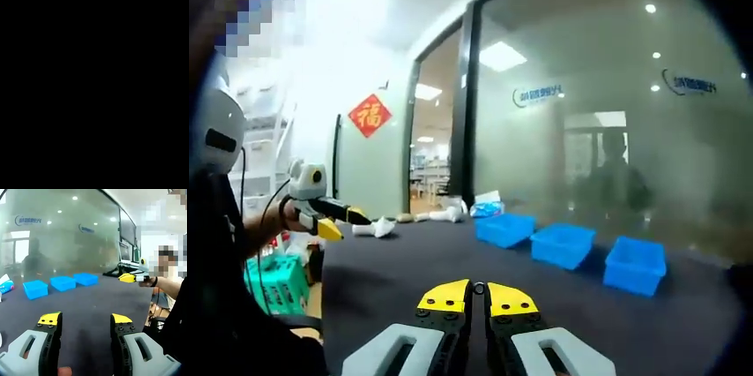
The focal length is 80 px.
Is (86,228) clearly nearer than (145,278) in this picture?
No

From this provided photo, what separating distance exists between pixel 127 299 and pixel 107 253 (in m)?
0.94

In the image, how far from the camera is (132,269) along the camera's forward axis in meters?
0.77

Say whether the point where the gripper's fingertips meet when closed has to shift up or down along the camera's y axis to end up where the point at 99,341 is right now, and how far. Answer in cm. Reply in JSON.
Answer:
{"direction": "down", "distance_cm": 9.3}

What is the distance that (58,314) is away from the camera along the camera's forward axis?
96 mm

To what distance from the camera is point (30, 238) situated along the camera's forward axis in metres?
0.42

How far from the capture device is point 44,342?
0.04 meters

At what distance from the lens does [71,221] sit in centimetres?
63.5

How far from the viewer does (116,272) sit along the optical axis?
3.007ft

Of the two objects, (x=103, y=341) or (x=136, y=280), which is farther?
(x=136, y=280)

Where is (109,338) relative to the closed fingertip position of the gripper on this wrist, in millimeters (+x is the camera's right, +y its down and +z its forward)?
(55, 91, 44)

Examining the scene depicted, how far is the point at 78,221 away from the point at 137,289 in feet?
2.76

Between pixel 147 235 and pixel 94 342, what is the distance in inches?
97.57

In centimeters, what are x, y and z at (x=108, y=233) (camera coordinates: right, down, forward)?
(23.8, -73.4, 107.0)

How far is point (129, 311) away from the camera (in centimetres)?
28.1

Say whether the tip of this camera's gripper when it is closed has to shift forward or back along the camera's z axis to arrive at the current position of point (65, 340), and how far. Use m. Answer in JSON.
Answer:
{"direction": "forward", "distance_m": 0.026}

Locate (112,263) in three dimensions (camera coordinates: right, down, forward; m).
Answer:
(0.322, -0.316, 1.320)

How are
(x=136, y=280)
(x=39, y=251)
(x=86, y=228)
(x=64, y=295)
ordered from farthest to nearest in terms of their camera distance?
(x=86, y=228) → (x=39, y=251) → (x=64, y=295) → (x=136, y=280)

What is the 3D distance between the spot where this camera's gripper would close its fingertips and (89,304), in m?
0.21

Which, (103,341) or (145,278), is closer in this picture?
(103,341)

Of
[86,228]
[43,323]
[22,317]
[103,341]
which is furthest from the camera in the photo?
[86,228]

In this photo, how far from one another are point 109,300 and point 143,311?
6.39 inches

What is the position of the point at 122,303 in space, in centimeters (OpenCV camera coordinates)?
(12.6, 9.1, 33.8)

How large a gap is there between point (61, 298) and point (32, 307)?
14.4 cm

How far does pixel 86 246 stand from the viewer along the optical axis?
84.6 cm

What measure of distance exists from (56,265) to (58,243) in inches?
7.86

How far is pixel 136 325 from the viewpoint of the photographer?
20.4 centimetres
